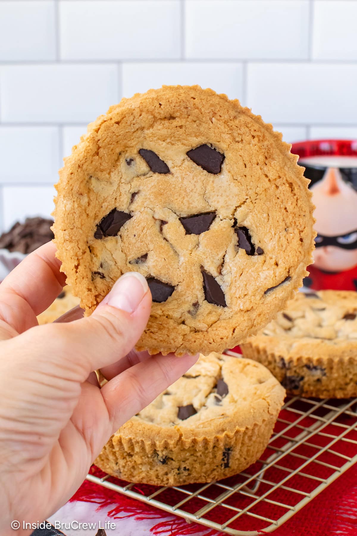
What is the distance between the camera and the point at 281,209?
(A) 88.9 centimetres (B) 32.7 centimetres (C) 19.8 centimetres (D) 53.9 centimetres
(B)
Farther one, the dark chocolate chunk in cookie at pixel 213,290 or the point at 348,315?
(A) the point at 348,315 (B) the dark chocolate chunk in cookie at pixel 213,290
(A)
Estimate depth: the chocolate chunk at pixel 207,158.
(A) 32.5 centimetres (B) 61.8 centimetres (C) 9.0 centimetres (D) 17.1 centimetres
(A)
If I'm looking through this camera, how far away is the point at 82,370?
(A) 29.8 centimetres (B) 16.7 centimetres
(A)
